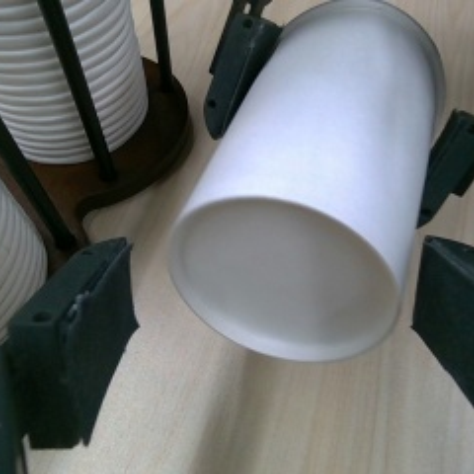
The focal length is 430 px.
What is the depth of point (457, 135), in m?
0.12
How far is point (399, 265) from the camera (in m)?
0.09
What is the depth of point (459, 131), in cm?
11.8
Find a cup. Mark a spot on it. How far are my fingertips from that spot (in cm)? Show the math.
Where the fingertips would meet: pixel (270, 265), depth ~ 11.4 cm
Cup: pixel (293, 241), depth ~ 8.9 cm
Forward = object depth - fingertip depth = 8.9 - 11.4 = -2.5 cm
Right of the fingertips ~ 0.3 cm
Down from the fingertips ~ -0.7 cm
Straight-line distance = sqrt(forward**2 + right**2 + down**2) = sqrt((-2.5)**2 + 0.3**2 + (-0.7)**2) = 2.6 cm
